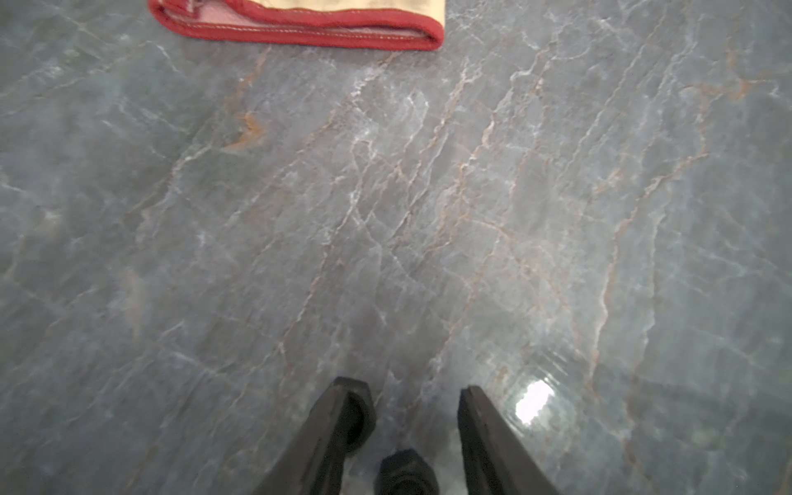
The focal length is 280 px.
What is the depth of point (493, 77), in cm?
13.9
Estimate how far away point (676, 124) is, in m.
0.14
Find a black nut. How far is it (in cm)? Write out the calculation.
Pixel: (405, 477)
Edge pixels: (379, 471), (433, 471)
Span in pixels = 433 − 379 = 54 px
True span ≈ 1.9 cm
Distance from the camera = focal length × true span / span in pixels = 280 × 1.9 / 54 = 9.9 cm
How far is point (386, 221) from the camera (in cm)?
12.1
